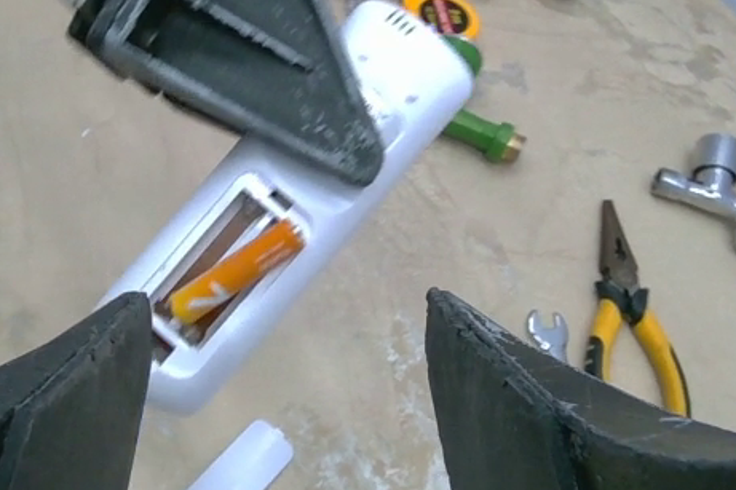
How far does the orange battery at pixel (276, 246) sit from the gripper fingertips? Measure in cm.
Around 5.2 cm, I'd say.
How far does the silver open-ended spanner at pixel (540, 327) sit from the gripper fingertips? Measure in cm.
Around 31.0 cm, I'd say.
